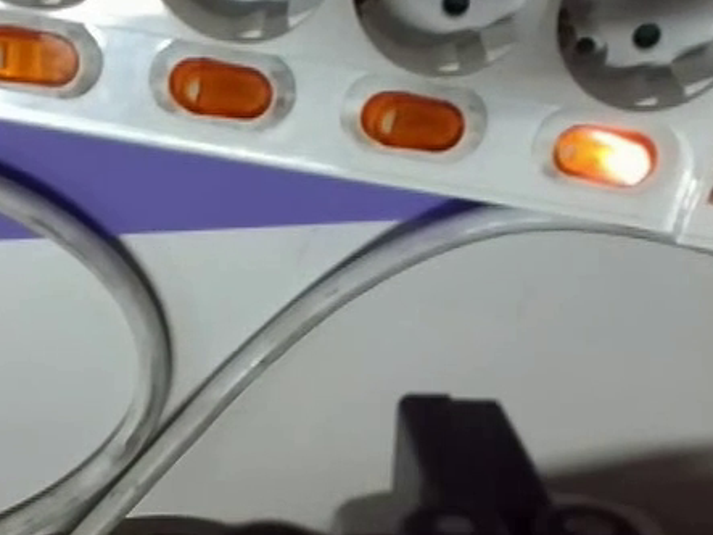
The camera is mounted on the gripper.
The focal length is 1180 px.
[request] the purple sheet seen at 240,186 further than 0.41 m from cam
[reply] Nope
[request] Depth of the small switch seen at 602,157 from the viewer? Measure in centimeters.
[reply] 26.3 cm
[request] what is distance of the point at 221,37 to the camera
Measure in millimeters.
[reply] 249 mm
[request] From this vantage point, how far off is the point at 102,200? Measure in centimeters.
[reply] 30.4 cm
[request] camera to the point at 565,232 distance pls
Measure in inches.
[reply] 12.2 in
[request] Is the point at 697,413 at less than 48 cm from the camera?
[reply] Yep
